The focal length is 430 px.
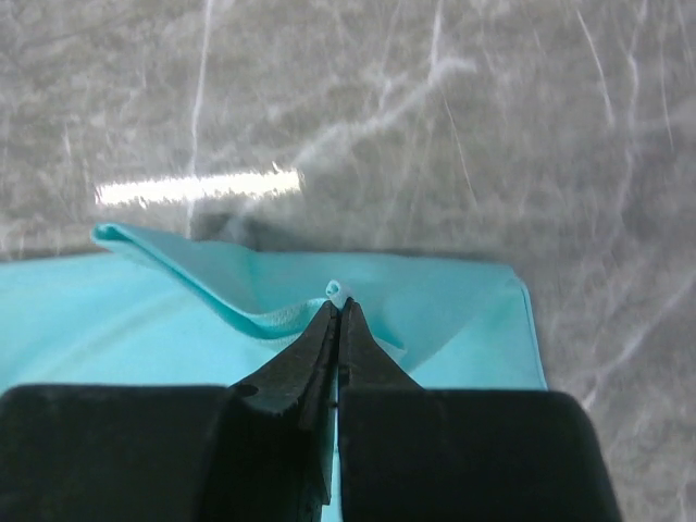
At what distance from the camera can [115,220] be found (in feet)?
0.790

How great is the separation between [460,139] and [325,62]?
7.9cm

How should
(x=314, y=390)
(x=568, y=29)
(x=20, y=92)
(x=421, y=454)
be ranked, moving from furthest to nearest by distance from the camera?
1. (x=20, y=92)
2. (x=568, y=29)
3. (x=314, y=390)
4. (x=421, y=454)

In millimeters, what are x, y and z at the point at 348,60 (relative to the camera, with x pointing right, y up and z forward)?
(-4, 100, 214)

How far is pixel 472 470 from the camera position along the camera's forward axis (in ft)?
0.097

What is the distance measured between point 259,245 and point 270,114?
0.228ft

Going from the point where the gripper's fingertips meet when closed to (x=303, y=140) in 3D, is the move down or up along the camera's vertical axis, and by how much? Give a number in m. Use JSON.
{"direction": "up", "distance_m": 0.080}

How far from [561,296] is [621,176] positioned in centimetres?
6.6

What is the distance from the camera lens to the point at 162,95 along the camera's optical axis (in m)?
0.226

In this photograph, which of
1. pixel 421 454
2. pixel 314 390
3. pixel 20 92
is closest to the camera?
pixel 421 454

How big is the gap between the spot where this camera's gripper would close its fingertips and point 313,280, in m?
0.071

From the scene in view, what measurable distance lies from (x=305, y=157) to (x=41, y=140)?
15.1 centimetres

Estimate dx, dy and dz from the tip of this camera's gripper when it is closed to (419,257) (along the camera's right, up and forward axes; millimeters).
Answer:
(38, 19, 78)

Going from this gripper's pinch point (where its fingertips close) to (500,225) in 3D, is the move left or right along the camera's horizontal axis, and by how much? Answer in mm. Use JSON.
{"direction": "right", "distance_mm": 80}

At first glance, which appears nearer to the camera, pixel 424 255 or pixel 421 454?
pixel 421 454

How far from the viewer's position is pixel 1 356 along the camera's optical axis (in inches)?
10.38

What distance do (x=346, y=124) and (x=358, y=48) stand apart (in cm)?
3.7

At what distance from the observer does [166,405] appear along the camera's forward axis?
3.3cm

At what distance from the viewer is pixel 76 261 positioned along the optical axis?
24.7 centimetres

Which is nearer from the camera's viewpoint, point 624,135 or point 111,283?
point 624,135

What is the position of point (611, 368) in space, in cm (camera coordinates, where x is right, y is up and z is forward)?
(13.7, -5.9, 22.7)

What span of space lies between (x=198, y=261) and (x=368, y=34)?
0.138 m

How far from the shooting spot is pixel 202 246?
0.214m

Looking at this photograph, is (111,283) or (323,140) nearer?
(323,140)

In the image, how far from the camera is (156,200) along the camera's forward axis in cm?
23.7

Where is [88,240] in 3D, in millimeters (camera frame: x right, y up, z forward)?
(-155, 10, 245)

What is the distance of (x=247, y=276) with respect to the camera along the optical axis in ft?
0.721
